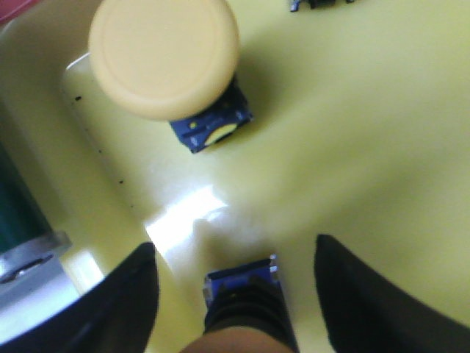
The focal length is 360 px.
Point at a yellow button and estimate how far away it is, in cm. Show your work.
Location: (164, 55)
Opposite edges: (90, 60), (237, 60)
Apparent span = 237 − 90 = 147 px
True span ≈ 3.8 cm
Depth = focal length × true span / apparent span = 360 × 3.8 / 147 = 9.3 cm
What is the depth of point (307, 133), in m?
0.164
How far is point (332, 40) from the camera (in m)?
0.166
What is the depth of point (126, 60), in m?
0.092
